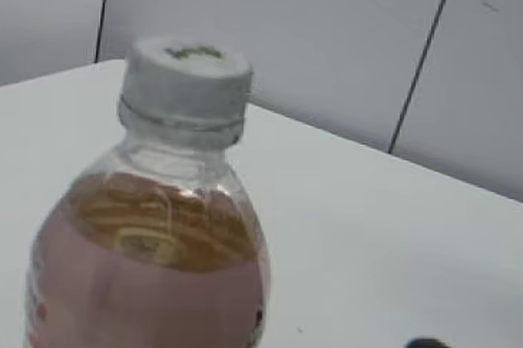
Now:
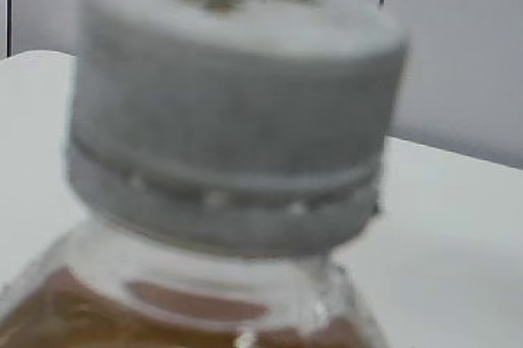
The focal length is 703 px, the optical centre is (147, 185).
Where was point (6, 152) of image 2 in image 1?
[87, 138]
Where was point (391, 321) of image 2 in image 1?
[373, 303]
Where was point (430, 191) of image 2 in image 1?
[441, 213]
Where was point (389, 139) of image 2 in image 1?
[418, 167]
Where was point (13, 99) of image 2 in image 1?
[99, 98]
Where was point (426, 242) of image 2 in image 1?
[423, 251]
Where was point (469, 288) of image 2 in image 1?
[448, 290]
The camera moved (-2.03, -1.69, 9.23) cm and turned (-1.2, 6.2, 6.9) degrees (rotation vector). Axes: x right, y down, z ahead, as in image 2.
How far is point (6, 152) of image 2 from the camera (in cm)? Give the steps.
Match in image 1: (87, 138)
Lens distortion: small
Corrected for the turn = (87, 138) rotated by (1.2, -6.2, -6.9) degrees = (3, 135)
Disparity in y = 135 - 152 = -17 px
Pixels from centre = 135 - 185 = -50 px
Depth = (focal length * move down - pixels from centre * move ahead) / disparity = (703 * (-1.69) - (-50) * 9.23) / (-17) = (-1188.07 - (-461.5)) / (-17) = -726.57 / (-17) = 42.7 cm
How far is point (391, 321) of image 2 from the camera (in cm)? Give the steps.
Match in image 1: (373, 303)
Lens distortion: small
Corrected for the turn = (373, 303) rotated by (1.2, -6.2, -6.9) degrees = (302, 262)
Disparity in x = 302 - 391 = -89 px
Pixels from centre = 302 - 147 = 155 px
Depth = (focal length * move right - pixels from centre * move ahead) / disparity = (703 * (-2.03) - 155 * 9.23) / (-89) = (-1427.09 - 1430.65) / (-89) = -2857.74 / (-89) = 32.1 cm
